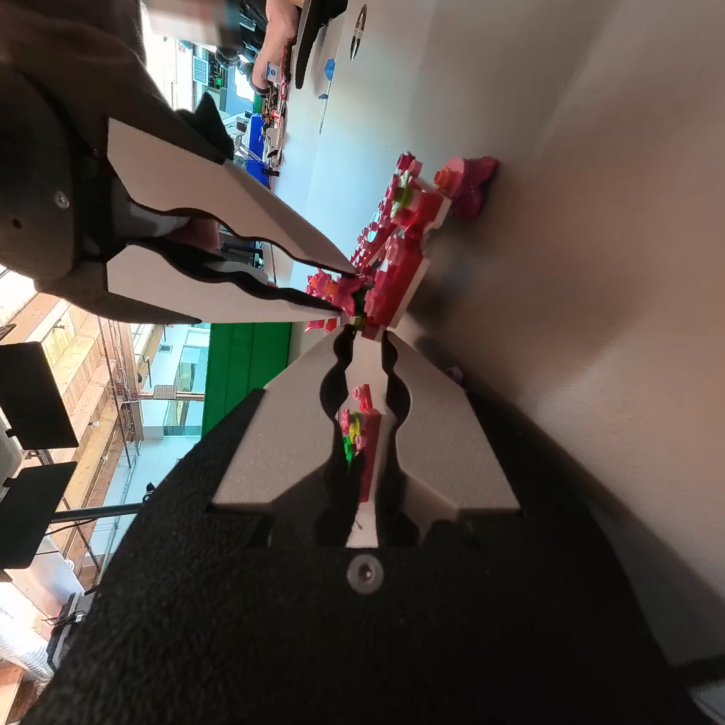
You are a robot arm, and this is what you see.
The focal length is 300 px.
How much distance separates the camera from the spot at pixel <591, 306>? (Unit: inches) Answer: approximately 2.9 in
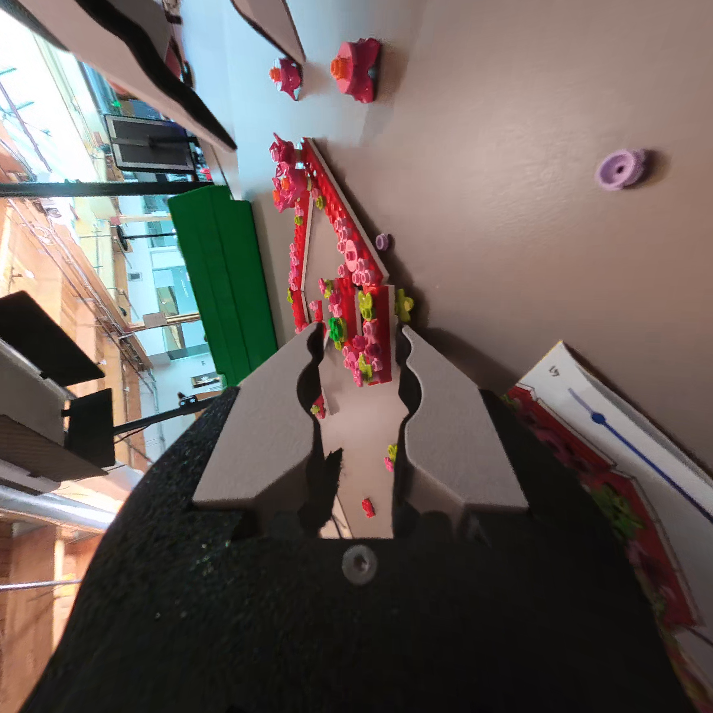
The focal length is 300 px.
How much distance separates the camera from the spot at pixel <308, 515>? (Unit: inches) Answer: approximately 12.5 in
